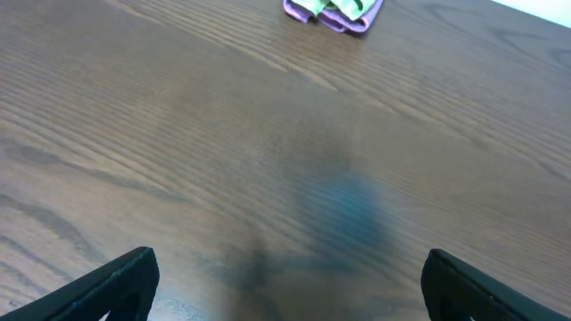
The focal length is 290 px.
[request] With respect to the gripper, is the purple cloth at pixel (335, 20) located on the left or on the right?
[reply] right
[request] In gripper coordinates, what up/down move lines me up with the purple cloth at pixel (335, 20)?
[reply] 7.1 centimeters up
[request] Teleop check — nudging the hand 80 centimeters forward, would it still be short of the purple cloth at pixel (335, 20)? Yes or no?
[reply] no
